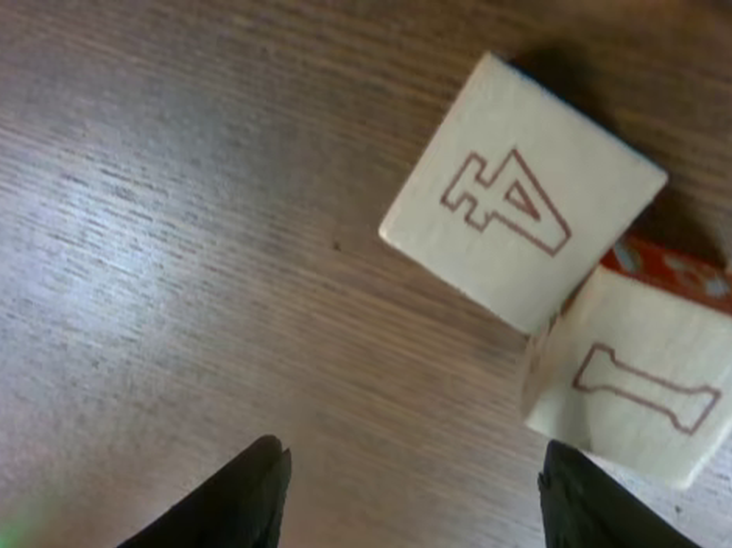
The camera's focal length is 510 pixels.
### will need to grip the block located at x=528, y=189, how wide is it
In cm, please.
I'd say 3 cm.

